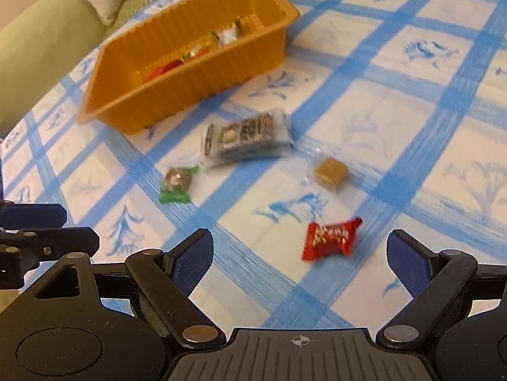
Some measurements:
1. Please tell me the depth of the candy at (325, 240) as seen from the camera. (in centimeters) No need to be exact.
Depth: 22 centimeters.
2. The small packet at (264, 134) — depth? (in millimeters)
About 293 millimeters from the camera.
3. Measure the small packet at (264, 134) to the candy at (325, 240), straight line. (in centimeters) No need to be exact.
The distance is about 11 centimeters.
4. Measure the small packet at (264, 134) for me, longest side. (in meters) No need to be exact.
I'd guess 0.08 meters.
